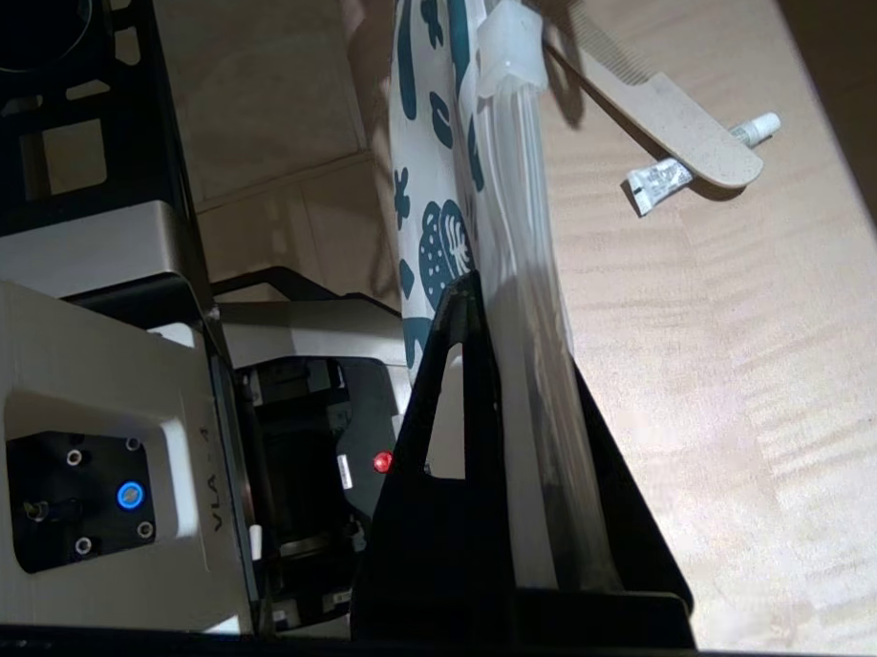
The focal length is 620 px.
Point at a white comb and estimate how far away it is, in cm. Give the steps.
Position in the image: (635, 87)
Endpoints: (574, 36), (748, 183)
Size in pixels = √((748 - 574)² + (183 - 36)²) = 228 px
Real size ≈ 10.5 cm
Depth = focal length · real size / size in pixels = 620 · 10.5 / 228 = 28.6 cm
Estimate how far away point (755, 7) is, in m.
0.291
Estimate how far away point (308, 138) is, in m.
1.118
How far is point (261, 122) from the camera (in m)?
1.139
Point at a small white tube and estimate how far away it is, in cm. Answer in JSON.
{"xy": [656, 180], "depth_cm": 26.6}
